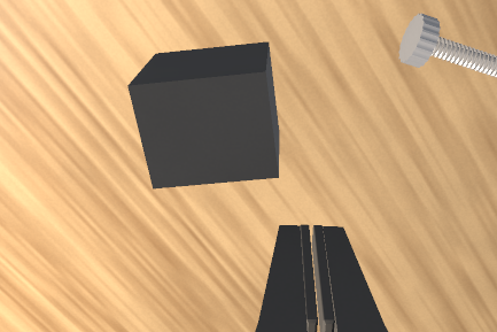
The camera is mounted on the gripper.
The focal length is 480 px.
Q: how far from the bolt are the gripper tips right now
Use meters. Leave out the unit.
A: 0.059
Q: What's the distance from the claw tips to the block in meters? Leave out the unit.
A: 0.039
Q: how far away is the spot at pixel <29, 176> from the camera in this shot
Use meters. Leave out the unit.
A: 0.161
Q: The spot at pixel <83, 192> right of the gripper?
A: Nope
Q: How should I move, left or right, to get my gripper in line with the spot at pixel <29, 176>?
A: left
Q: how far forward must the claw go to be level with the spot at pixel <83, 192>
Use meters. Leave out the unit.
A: 0.043
